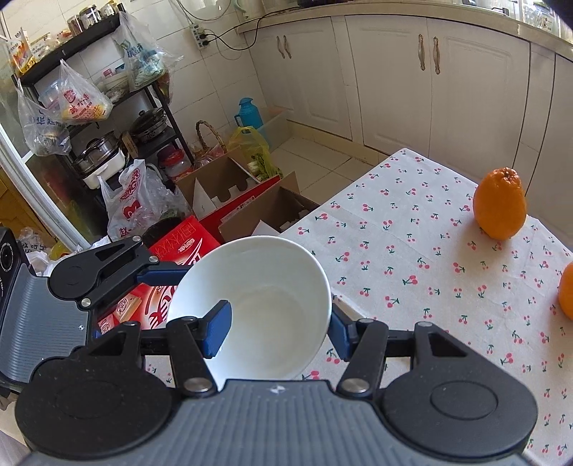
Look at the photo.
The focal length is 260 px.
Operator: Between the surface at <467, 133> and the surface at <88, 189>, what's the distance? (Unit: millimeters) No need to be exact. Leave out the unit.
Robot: 1687
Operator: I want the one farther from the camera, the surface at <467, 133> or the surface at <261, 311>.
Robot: surface at <467, 133>
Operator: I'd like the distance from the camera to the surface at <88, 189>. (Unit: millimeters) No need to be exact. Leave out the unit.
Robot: 1075
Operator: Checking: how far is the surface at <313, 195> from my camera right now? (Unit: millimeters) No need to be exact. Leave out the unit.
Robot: 1306
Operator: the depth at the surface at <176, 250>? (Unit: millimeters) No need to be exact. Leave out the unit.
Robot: 629
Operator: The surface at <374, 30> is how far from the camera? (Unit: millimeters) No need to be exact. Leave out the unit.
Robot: 736
